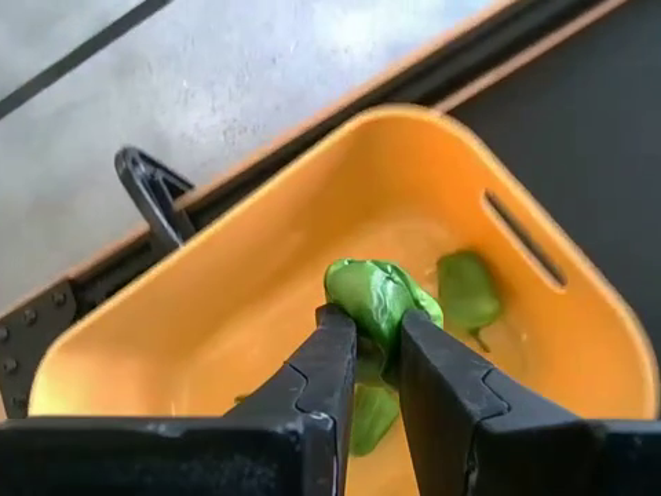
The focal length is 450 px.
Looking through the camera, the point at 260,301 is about 24.2 cm away.
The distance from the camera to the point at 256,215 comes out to 18.9 cm.
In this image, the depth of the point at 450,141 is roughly 16.8 cm.
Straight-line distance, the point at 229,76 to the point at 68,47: 65.7 cm.
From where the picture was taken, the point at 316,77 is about 128.3 cm away.
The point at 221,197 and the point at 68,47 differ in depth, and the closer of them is the point at 221,197.
